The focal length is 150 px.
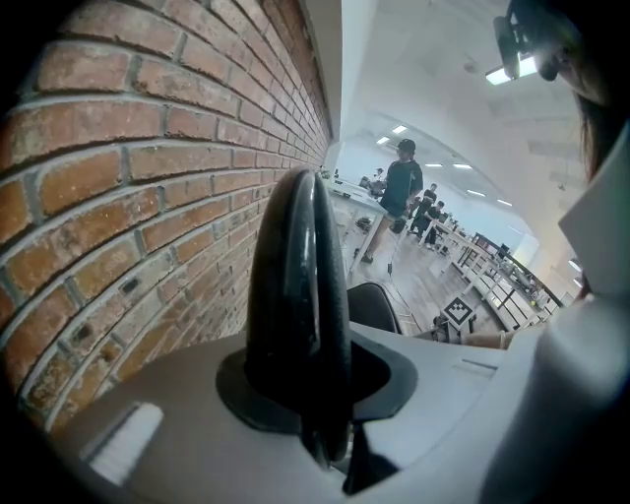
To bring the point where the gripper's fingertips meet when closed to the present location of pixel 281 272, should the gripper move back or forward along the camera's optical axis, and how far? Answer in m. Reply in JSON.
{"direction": "back", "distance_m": 0.038}

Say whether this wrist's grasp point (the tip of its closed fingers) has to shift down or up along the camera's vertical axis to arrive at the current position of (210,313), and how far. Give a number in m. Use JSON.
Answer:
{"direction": "down", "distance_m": 0.143}

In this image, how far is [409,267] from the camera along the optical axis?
2.253 m

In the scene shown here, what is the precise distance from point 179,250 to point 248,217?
0.927ft

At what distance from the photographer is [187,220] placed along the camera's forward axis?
23.7cm

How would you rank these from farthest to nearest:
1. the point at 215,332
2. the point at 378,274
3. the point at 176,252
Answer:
the point at 378,274 → the point at 215,332 → the point at 176,252

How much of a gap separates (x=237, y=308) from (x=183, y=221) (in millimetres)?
522

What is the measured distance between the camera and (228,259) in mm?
442

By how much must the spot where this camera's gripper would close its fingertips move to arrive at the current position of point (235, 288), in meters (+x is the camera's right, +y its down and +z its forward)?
(-0.321, 0.096, 0.445)

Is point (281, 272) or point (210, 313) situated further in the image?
point (210, 313)

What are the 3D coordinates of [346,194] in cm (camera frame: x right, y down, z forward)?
(28.3, -49.8, 121.5)

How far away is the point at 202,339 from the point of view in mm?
370

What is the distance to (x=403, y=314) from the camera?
1355 mm

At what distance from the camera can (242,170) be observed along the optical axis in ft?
1.180

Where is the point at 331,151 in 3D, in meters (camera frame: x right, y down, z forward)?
(0.283, -1.584, 2.057)

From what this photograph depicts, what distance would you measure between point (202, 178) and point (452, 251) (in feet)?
16.923

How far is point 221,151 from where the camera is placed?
0.837 ft

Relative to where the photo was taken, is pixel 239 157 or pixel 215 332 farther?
pixel 215 332

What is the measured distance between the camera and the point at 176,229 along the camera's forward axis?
217 millimetres

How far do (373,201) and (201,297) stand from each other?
1.669 metres

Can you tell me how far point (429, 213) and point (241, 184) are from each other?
444.9 cm

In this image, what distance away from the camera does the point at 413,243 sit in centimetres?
350.3

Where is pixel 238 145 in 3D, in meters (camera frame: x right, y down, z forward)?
(-0.184, -0.265, 0.298)

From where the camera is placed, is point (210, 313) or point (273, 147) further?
point (273, 147)

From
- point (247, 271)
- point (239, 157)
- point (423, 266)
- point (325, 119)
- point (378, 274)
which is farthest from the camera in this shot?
point (423, 266)

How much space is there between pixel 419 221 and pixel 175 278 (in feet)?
15.133

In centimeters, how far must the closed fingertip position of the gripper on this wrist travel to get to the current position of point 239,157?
41.6
